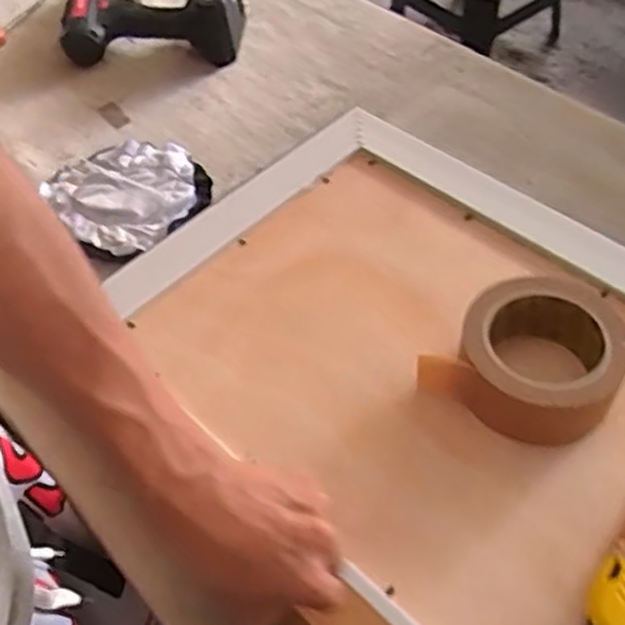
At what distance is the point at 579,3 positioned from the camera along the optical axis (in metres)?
2.221

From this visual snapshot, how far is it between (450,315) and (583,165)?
0.769 ft

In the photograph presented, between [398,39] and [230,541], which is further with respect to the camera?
[398,39]

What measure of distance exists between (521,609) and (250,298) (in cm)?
30.1

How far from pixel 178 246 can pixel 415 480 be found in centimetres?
29.0

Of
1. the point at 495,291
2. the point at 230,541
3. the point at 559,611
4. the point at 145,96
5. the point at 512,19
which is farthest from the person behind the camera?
the point at 512,19

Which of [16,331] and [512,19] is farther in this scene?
[512,19]

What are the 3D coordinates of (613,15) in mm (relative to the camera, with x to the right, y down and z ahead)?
(859, -848, 2156)

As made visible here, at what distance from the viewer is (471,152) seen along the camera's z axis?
2.433ft

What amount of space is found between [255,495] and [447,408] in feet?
0.611

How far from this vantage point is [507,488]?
0.491 metres

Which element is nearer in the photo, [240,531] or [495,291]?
[240,531]

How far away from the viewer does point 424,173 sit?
0.674 metres

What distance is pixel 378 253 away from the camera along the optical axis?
2.074ft

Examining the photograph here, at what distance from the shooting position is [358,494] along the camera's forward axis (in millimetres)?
502

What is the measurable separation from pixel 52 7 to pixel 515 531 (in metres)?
0.872

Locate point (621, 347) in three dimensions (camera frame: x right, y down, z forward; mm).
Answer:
(200, 23, 492)

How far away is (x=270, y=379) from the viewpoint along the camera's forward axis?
1.853 feet

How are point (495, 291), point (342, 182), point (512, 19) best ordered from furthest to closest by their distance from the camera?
point (512, 19), point (342, 182), point (495, 291)

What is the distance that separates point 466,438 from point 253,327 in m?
0.183

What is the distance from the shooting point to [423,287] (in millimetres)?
607

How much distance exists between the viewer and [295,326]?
1.929ft

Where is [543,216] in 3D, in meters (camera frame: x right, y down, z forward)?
(0.193, -0.081, 0.634)
